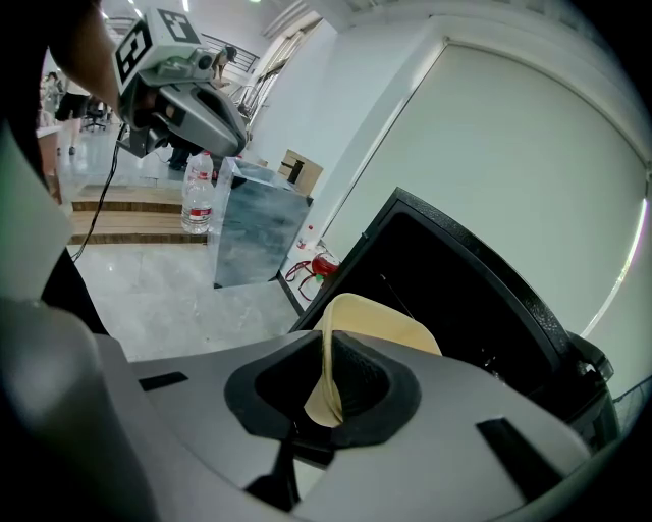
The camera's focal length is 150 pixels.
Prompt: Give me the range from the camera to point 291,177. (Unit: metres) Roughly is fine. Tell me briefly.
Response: Roughly 1.07 m from the viewpoint.

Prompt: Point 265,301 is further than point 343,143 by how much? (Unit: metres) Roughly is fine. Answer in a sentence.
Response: The gap is 0.29 m.

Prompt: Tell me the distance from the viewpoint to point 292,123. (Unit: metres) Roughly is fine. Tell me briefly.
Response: Depth: 1.26 m.

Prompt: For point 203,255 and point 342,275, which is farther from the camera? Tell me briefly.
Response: Farther: point 203,255

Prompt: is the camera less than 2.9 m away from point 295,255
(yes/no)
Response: yes

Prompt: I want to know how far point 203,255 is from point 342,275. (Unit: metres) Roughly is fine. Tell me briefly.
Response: Roughly 1.39 m in a straight line.

